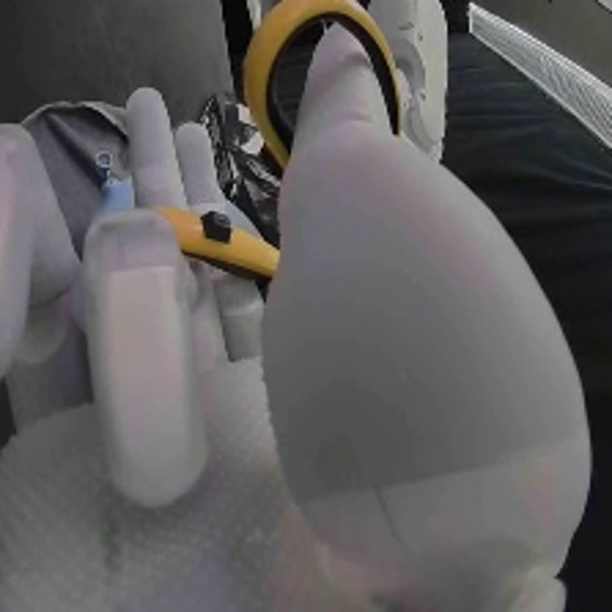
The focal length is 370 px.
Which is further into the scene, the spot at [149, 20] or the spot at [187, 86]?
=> The spot at [187, 86].
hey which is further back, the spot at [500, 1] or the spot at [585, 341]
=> The spot at [500, 1].
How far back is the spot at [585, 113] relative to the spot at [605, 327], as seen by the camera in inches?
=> 22.4 in.
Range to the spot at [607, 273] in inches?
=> 39.9 in.
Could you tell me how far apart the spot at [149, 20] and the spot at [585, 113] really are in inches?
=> 80.7 in.
